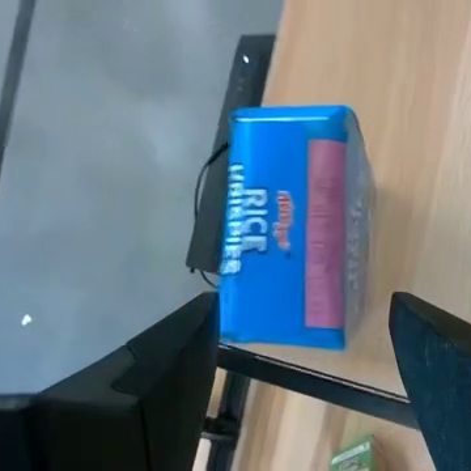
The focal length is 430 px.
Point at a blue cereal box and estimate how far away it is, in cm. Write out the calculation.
Location: (300, 172)
Edge pixels: (287, 342), (305, 106)
Span in the image = sqrt((305 - 287)^2 + (342 - 106)^2) = 237 px
Actual span: about 6.9 cm
Depth = focal length * actual span / span in the image = 430 * 6.9 / 237 = 12.5 cm
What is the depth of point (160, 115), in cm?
137.1
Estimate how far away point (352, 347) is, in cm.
23.6
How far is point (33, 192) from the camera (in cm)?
147.8
